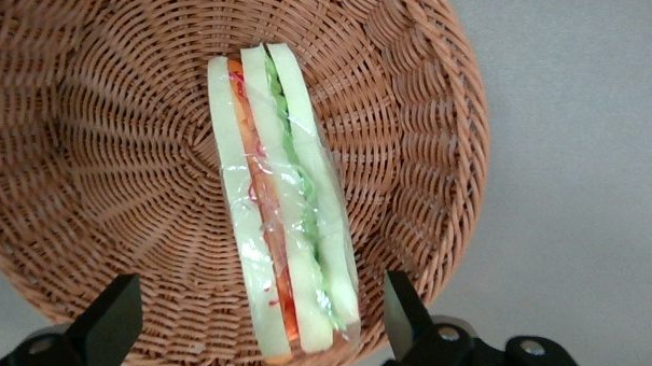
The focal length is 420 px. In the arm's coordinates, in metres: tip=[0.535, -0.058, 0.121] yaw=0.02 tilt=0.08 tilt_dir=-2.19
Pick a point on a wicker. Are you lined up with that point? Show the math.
Wicker: pixel (101, 115)
Where the gripper would land: (290, 263)
Gap right in the image ~ -0.126 m
Gap up in the image ~ 0.046 m
Image right, in the arm's axes = (cos(yaw), sin(yaw)) = (cos(0.02), sin(0.02)) = (1.000, 0.020)
Image up, in the arm's axes = (-sin(yaw), cos(yaw)) = (-0.020, 1.000)
Move = gap right * image right + gap up * image up = -0.126 * (1.000, 0.020) + 0.046 * (-0.020, 1.000) = (-0.127, 0.043) m
Goal = tip + move = (0.535, -0.058) + (-0.127, 0.043) = (0.408, -0.015) m
Distance to move = sqrt((-0.127)**2 + 0.043**2) = 0.134 m
Lined up (within 0.02 m)? 0.134 >= 0.02, so no
